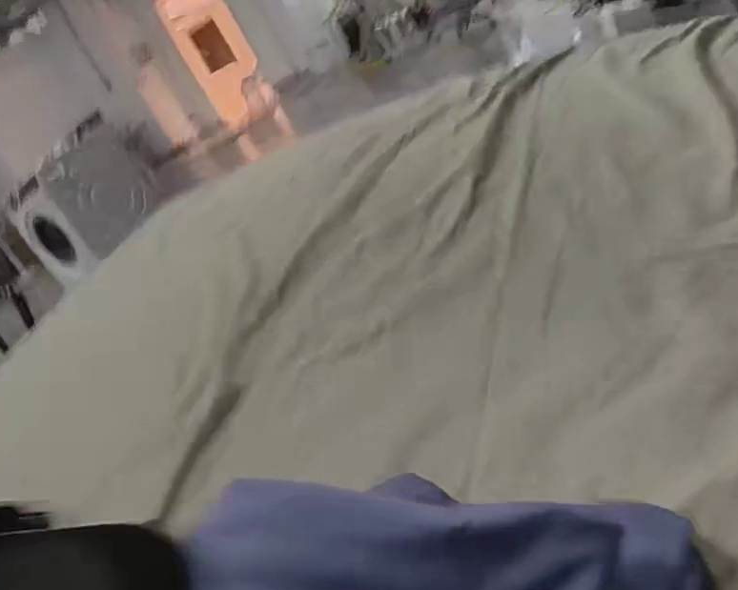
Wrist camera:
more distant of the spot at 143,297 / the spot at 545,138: The spot at 143,297.
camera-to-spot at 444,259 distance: 17.2 inches.
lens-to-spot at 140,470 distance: 15.5 inches.
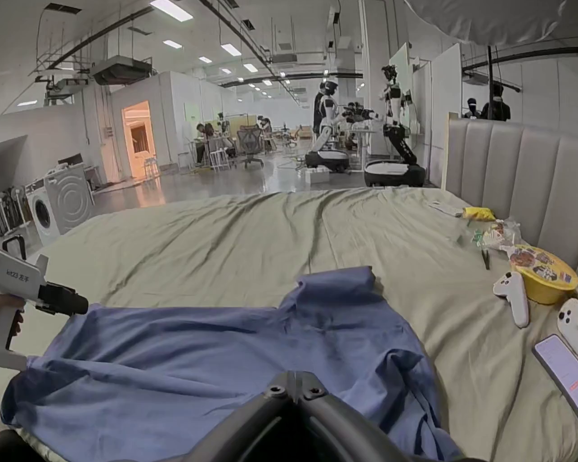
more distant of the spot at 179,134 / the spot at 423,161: The spot at 179,134.
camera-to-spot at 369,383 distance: 9.5 inches.
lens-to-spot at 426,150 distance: 126.8 inches.
